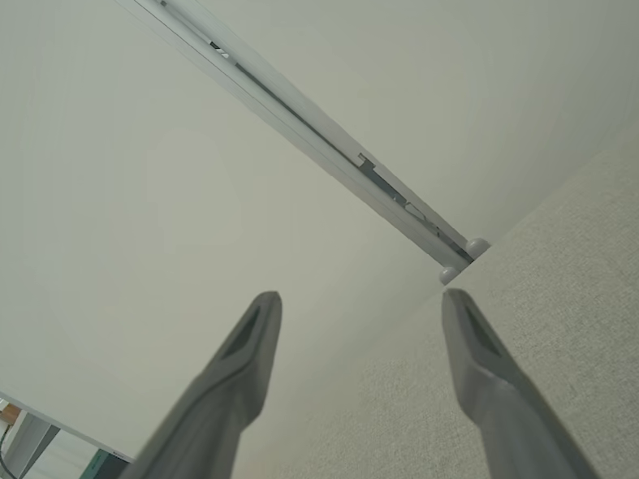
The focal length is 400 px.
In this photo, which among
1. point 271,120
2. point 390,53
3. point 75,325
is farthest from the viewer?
point 75,325

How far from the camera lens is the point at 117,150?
737mm

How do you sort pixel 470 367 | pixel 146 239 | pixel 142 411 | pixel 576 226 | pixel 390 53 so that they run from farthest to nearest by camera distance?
pixel 142 411, pixel 146 239, pixel 390 53, pixel 576 226, pixel 470 367

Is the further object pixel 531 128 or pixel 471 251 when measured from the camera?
pixel 471 251

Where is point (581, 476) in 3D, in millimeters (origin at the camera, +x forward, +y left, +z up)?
(54, -40, -36)

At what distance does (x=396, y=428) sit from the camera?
334 mm

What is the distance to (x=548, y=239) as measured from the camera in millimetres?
344

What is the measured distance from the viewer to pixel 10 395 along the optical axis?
3.441 ft

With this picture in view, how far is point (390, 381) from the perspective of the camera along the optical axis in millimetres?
400

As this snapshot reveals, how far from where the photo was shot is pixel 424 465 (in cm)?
27.8

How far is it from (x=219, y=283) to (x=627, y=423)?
2.422ft

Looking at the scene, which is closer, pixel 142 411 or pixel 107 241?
pixel 107 241

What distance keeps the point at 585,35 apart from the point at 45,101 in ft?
2.814

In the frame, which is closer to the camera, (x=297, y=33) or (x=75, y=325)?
(x=297, y=33)

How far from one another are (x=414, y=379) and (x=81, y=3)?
2.347ft

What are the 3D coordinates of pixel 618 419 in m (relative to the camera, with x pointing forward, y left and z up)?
(0.188, -0.156, -0.094)

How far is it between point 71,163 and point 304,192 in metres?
0.419

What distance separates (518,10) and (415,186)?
295mm

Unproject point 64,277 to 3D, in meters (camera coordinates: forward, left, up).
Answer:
(0.868, 0.525, -0.080)

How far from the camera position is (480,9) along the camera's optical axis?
571 mm

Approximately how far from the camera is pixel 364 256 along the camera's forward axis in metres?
0.760

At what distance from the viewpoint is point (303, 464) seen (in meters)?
0.434

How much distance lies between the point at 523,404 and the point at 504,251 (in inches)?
14.14
